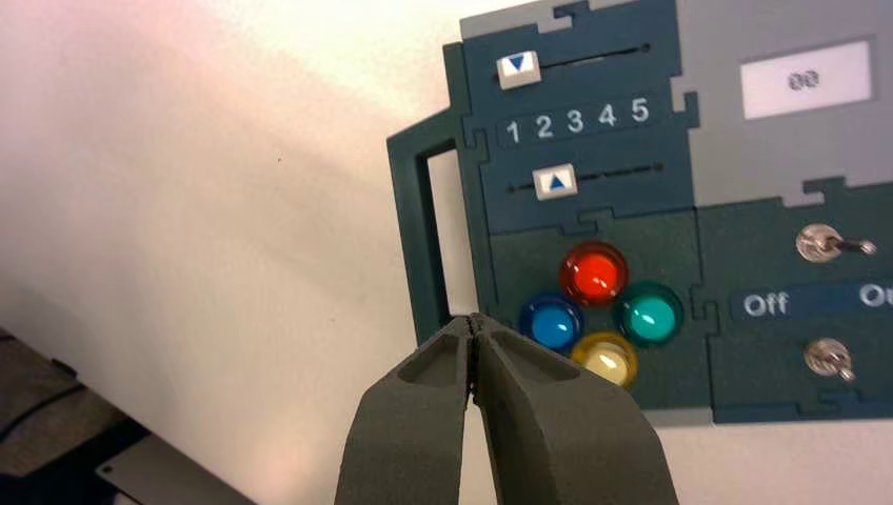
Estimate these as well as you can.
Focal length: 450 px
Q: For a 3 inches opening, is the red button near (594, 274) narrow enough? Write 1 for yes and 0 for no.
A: 1
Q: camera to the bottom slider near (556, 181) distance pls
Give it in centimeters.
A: Approx. 20.8 centimeters
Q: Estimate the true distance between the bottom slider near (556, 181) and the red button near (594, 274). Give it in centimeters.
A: Approx. 4.8 centimeters
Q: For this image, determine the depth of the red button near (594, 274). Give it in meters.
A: Approx. 0.215 meters
